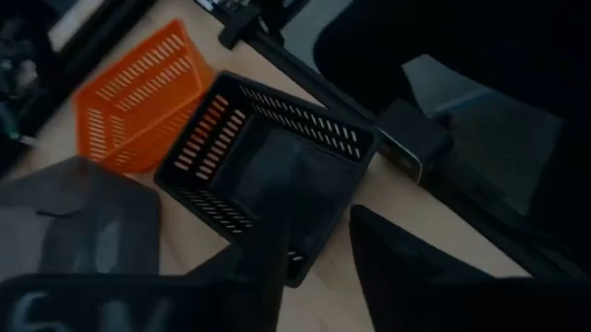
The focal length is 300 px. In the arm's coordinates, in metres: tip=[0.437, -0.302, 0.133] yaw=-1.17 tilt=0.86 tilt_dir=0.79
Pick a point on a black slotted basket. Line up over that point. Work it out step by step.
Black slotted basket: at (268, 166)
Going straight down, the gripper lands at: (382, 262)
Gap right in the image ≈ -0.092 m
Gap up in the image ≈ 0.089 m
Image right, in the arm's axes = (cos(yaw), sin(yaw)) = (cos(-1.17), sin(-1.17)) = (0.390, -0.921)
Image up, in the arm's axes = (-sin(yaw), cos(yaw)) = (0.921, 0.390)
Move = gap right * image right + gap up * image up = -0.092 * (0.390, -0.921) + 0.089 * (0.921, 0.390) = (0.046, 0.119) m
New position = tip + move = (0.437, -0.302) + (0.046, 0.119) = (0.483, -0.183) m
Distance to move = sqrt(0.046^2 + 0.119^2) = 0.128 m
Lined up before the move (within 0.02 m)? 0.128 >= 0.02, so no
